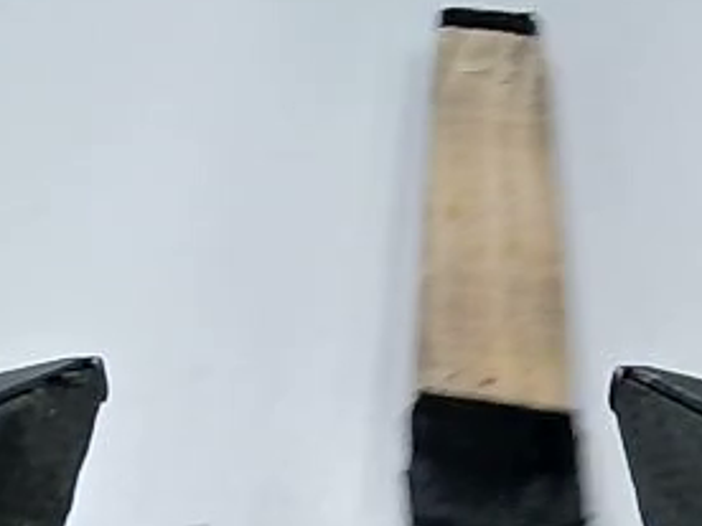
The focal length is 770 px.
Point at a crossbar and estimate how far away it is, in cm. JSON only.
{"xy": [492, 245], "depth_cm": 12.6}
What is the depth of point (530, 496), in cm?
10.8
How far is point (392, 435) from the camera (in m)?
0.126
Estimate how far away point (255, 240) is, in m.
0.148
